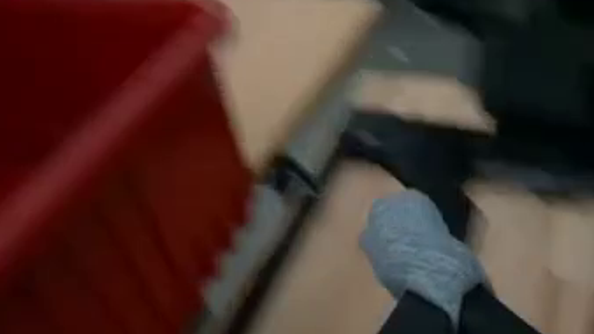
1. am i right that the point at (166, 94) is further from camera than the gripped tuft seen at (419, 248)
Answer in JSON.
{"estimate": true}
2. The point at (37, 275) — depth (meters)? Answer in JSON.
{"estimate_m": 0.322}
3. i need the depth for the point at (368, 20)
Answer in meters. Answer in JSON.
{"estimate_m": 0.843}
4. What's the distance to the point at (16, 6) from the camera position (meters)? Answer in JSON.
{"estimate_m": 0.537}
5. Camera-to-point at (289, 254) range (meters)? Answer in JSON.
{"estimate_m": 0.577}
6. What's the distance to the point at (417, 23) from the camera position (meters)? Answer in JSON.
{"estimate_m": 2.645}
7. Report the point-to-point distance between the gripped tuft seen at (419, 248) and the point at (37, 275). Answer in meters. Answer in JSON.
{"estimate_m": 0.271}
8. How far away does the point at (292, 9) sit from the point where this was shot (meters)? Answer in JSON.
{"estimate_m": 0.882}
